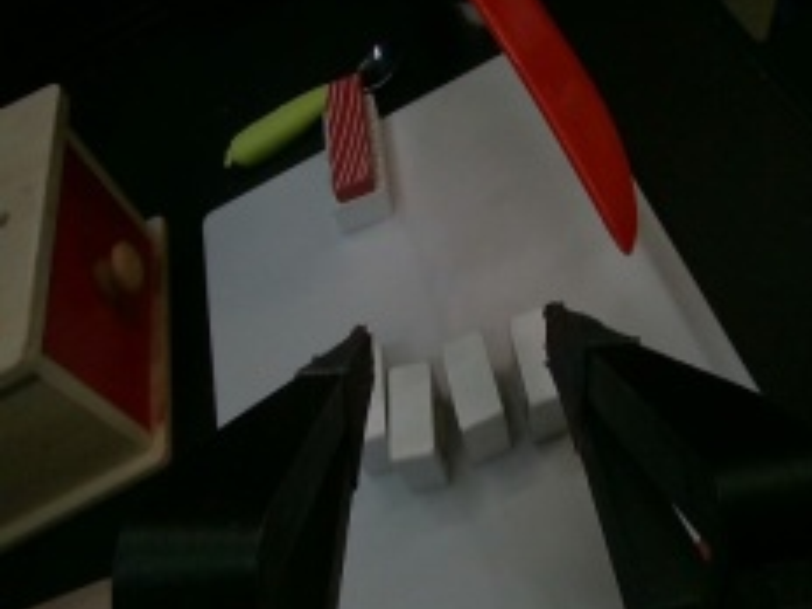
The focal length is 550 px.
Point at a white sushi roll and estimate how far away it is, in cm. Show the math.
Position in the image: (470, 407)
Opposite edges: (452, 405), (499, 391)
Apparent span = √((499 − 452)² + (405 − 391)²) = 49 px
Actual span ≈ 2.2 cm
Distance from the camera = focal length × actual span ÷ apparent span = 550 × 2.2 ÷ 49 = 24.7 cm
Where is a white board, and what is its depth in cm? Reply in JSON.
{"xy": [491, 295], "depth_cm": 32.2}
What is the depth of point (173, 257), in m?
0.39
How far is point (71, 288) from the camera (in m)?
0.28
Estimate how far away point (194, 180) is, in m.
0.41
